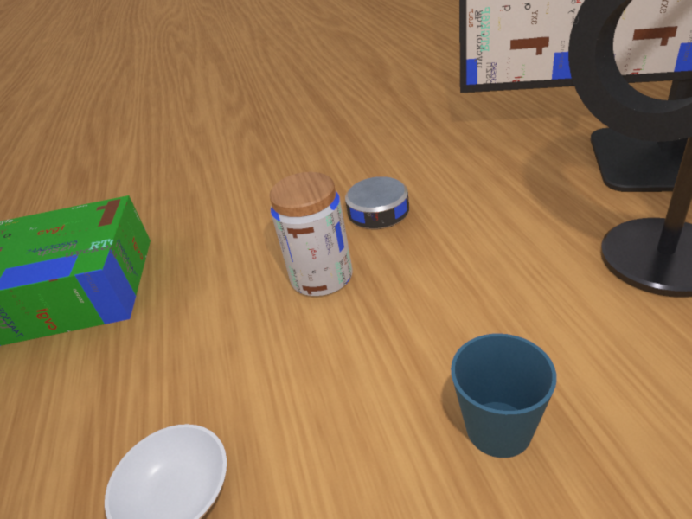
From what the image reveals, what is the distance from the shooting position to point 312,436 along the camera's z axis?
465mm

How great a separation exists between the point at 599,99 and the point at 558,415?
0.258 metres

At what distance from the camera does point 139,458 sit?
45.0 centimetres

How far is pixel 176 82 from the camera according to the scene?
130.0 centimetres

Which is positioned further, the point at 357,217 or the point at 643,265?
the point at 357,217

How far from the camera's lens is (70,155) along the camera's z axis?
1.040m

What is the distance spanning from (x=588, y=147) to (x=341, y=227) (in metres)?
0.441

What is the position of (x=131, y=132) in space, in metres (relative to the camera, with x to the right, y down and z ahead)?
(-0.444, -0.263, 1.085)

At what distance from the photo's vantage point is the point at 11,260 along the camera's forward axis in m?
0.617

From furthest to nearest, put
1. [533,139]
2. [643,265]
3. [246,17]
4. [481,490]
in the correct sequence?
[246,17] → [533,139] → [643,265] → [481,490]

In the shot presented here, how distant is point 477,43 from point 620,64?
17.9 centimetres

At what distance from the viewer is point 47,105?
1306mm

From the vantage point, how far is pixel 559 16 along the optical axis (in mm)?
634

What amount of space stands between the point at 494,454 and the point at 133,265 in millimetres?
487

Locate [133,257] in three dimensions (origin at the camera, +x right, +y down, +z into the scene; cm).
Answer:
(-27.4, -0.3, 67.5)

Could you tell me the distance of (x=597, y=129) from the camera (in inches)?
32.11
